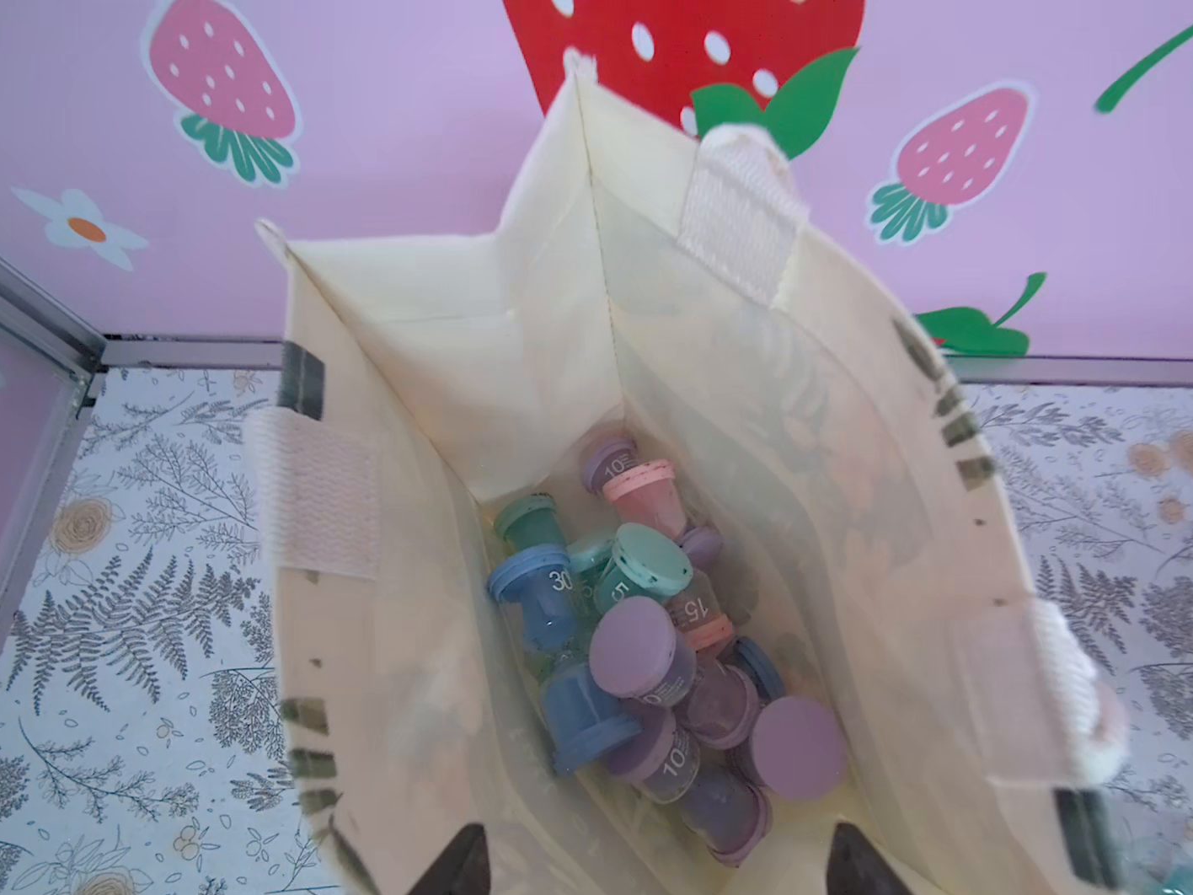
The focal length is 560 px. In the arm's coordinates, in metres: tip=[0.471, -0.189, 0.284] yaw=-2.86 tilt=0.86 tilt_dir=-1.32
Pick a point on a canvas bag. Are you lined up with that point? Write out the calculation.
Canvas bag: at (437, 367)
Going straight down, the gripper lands at: (653, 795)
Error right in the image ~ -0.081 m
Error up in the image ~ 0.137 m
Image right, in the arm's axes = (cos(yaw), sin(yaw)) = (cos(-2.86), sin(-2.86)) = (-0.961, -0.278)
Image up, in the arm's axes = (-sin(yaw), cos(yaw)) = (0.278, -0.961)
Move = error right * image right + error up * image up = -0.081 * (-0.961, -0.278) + 0.137 * (0.278, -0.961) = (0.116, -0.109) m
Target = tip + move = (0.471, -0.189) + (0.116, -0.109) = (0.587, -0.298) m
Distance to move = sqrt(0.116**2 + (-0.109)**2) = 0.159 m
Lined up (within 0.02 m)? 0.159 >= 0.02, so no
